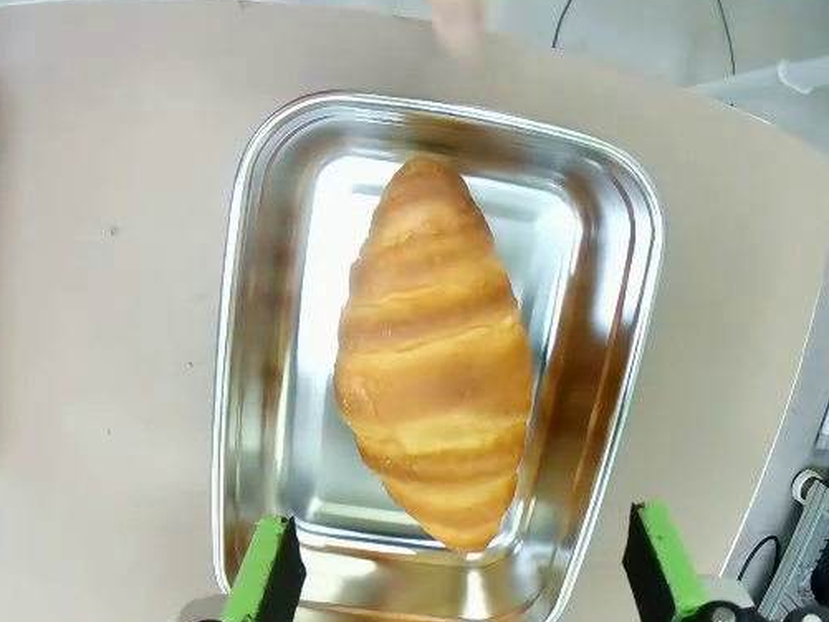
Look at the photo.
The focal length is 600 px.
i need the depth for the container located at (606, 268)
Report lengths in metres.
0.193 m
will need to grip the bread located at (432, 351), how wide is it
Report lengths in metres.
0.063 m
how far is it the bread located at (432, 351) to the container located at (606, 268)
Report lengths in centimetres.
6.6 cm
